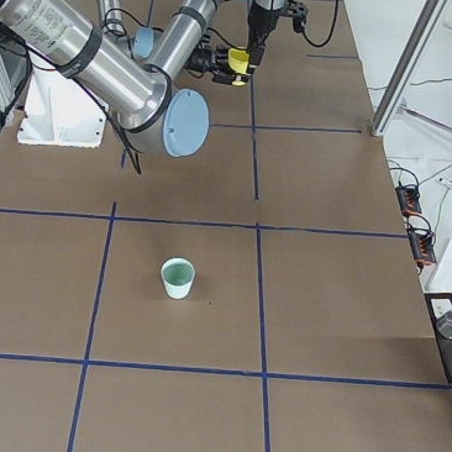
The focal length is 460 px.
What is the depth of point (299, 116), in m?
1.499
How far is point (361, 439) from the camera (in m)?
0.931
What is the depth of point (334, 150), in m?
1.404
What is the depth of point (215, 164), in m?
1.369
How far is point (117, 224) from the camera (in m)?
1.240
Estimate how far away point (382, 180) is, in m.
1.334
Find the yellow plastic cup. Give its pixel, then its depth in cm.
(238, 59), 127.1 cm
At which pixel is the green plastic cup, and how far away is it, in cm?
(178, 273), 112.6 cm
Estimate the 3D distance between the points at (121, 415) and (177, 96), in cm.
65.0
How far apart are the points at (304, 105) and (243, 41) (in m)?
0.450
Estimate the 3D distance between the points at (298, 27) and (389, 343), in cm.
76.9
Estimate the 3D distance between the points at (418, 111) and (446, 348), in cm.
94.5
